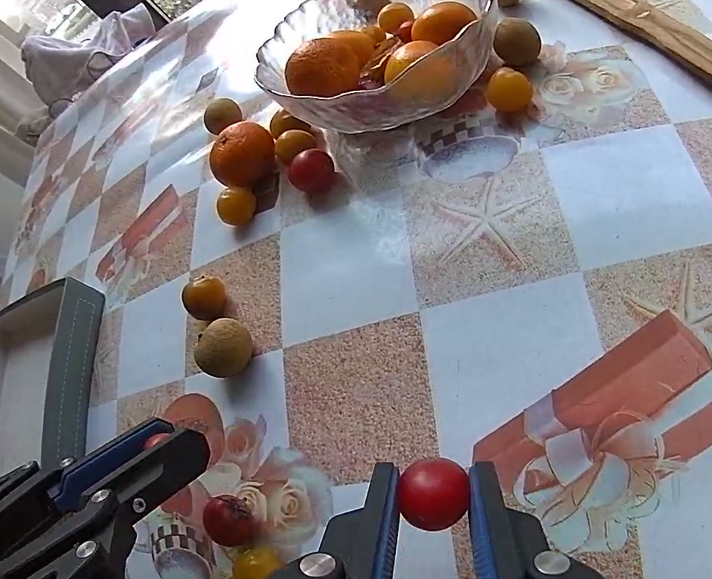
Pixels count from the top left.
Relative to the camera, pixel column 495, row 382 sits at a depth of 0.159 metres.
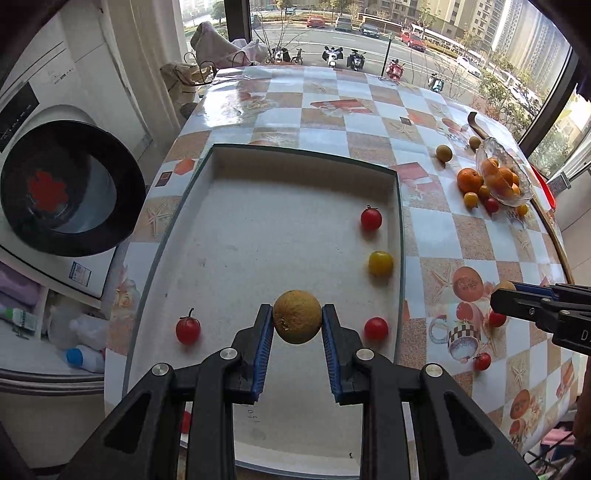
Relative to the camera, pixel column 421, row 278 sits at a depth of 0.207 metres.
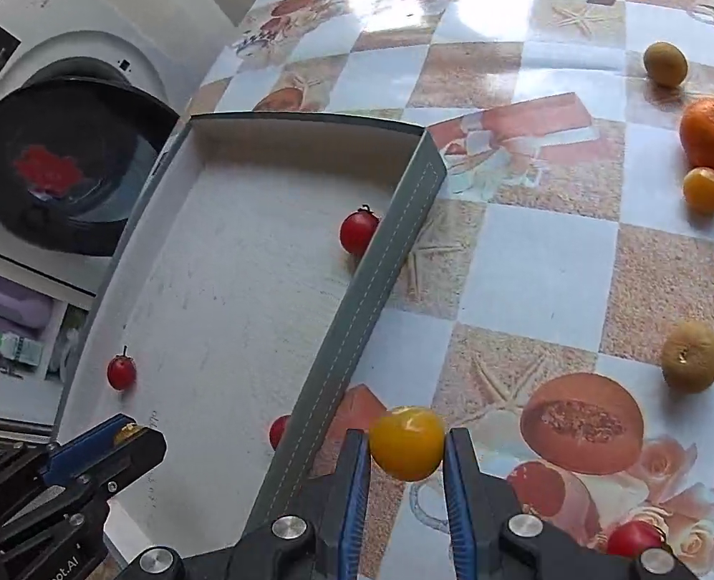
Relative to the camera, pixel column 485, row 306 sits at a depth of 0.194 metres.
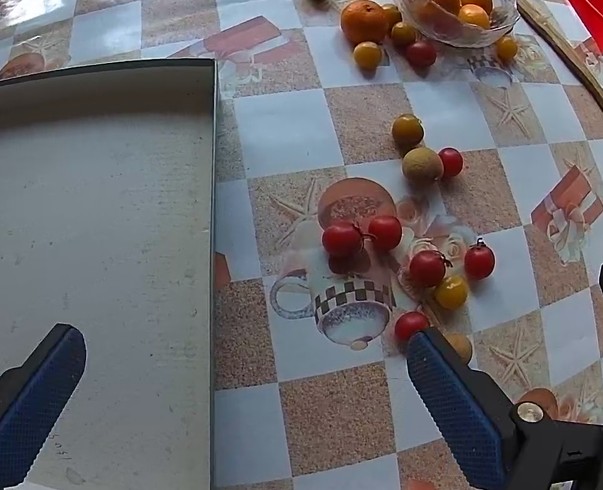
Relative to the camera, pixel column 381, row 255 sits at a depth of 0.245 metres.
